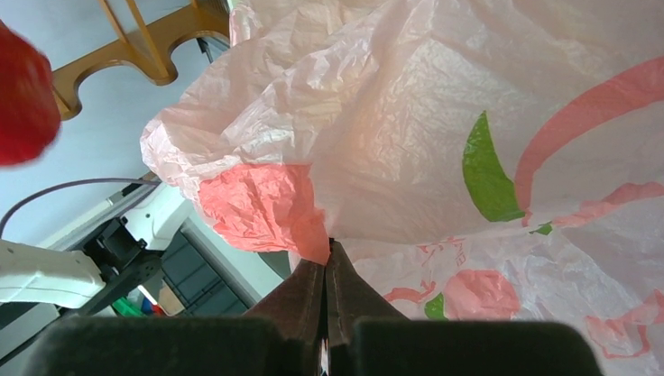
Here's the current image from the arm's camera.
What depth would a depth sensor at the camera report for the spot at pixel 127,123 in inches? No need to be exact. The spot at pixel 127,123 sits about 31 inches away.
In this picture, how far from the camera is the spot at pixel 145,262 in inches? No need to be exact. I'd estimate 22 inches.
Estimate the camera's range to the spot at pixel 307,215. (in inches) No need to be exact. Somewhere near 5 inches.
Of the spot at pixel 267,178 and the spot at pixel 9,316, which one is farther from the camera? The spot at pixel 9,316, I'd say.
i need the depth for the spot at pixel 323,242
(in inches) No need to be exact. Looks like 5 inches.
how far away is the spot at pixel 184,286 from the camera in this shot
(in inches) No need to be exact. Roughly 95 inches.
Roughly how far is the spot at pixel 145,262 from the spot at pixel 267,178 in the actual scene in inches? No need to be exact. I'd say 20 inches.
